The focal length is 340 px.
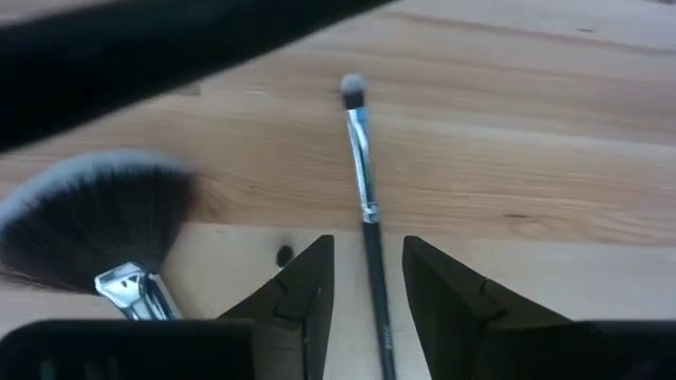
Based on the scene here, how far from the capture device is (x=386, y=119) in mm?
120

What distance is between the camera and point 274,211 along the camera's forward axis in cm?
12.5

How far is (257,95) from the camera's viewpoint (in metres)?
0.11

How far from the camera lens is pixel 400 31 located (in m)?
0.11

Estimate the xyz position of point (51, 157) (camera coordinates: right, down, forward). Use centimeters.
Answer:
(-9.5, -1.2, 11.1)

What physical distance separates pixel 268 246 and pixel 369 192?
1.68 inches

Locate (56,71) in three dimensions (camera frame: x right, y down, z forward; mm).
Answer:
(-88, -38, 104)

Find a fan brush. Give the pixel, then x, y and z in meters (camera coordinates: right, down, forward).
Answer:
(96,228), at (-0.084, 0.012, 0.117)

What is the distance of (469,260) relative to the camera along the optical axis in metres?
0.14

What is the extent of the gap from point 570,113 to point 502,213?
4.5cm

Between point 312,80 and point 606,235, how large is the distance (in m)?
0.14

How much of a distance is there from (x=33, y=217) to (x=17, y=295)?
0.03 metres

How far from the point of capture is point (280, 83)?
0.11 m

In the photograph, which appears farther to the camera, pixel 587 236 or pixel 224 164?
pixel 587 236

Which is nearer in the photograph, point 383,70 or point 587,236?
point 383,70

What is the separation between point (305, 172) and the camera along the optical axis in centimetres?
12.2

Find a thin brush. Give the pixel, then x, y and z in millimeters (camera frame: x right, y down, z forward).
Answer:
(363,190), at (9, -1, 126)

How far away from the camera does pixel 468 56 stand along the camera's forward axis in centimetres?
11.7
